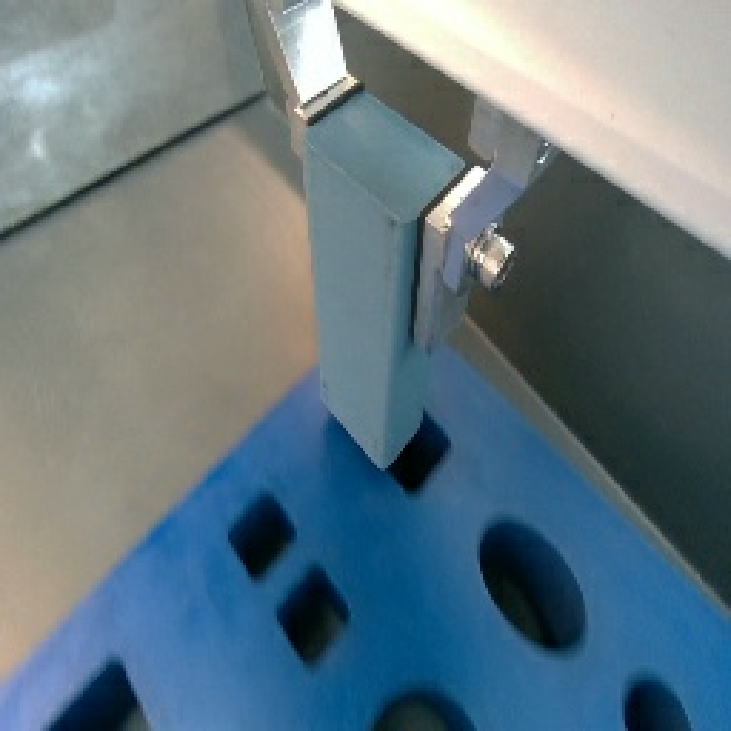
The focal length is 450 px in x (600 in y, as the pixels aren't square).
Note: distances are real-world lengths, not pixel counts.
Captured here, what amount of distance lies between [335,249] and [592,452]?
19.0cm

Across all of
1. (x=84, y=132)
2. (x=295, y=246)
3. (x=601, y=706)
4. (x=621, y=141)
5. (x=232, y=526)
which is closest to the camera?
(x=621, y=141)

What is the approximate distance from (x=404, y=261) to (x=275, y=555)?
0.149 metres

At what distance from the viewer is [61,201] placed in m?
0.347

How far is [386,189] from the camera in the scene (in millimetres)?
108

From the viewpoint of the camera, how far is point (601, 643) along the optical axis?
0.161m

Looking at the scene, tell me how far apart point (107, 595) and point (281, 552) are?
0.076 meters

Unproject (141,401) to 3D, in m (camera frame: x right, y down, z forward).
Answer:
(-0.131, 0.016, 0.268)

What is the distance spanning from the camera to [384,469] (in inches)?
7.61

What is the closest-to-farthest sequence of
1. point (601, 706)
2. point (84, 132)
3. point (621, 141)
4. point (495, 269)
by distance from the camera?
point (621, 141) → point (495, 269) → point (601, 706) → point (84, 132)

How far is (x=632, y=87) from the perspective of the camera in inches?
2.55

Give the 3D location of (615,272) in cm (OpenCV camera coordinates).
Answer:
(12.5, -3.4, 21.5)

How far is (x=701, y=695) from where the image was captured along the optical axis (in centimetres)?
15.4

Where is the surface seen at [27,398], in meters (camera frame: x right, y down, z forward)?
(-0.203, 0.015, 0.271)

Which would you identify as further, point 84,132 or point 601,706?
point 84,132

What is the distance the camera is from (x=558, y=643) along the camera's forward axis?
0.627 ft

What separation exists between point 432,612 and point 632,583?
0.256 feet

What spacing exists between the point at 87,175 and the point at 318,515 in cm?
30.5

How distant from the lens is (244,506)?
0.615 ft

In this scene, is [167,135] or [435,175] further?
[167,135]

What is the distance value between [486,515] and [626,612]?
5.6cm

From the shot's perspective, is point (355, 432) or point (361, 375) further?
point (355, 432)

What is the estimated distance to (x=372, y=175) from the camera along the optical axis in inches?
4.35
